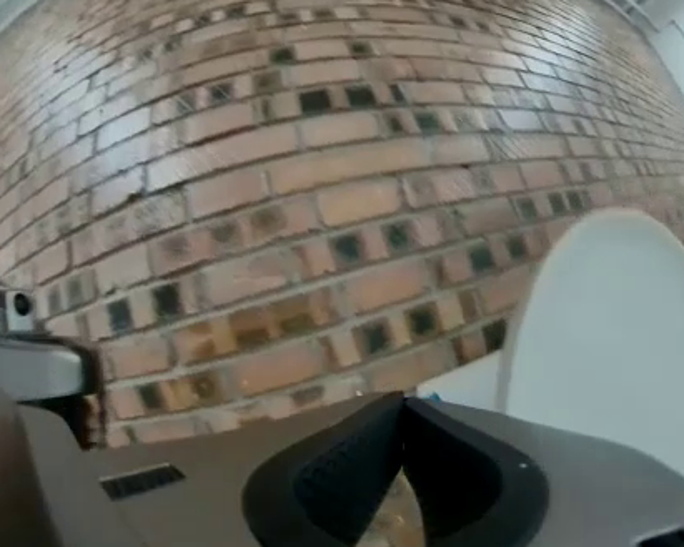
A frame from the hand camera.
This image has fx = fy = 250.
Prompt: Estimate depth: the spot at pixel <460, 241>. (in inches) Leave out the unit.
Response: 13.7

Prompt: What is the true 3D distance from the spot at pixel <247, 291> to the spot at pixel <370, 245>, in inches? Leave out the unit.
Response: 6.9

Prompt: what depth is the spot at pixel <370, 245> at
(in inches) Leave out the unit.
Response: 13.5

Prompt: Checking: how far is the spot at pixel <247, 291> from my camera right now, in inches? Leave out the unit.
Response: 13.1

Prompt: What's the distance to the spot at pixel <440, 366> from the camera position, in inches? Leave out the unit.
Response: 13.1

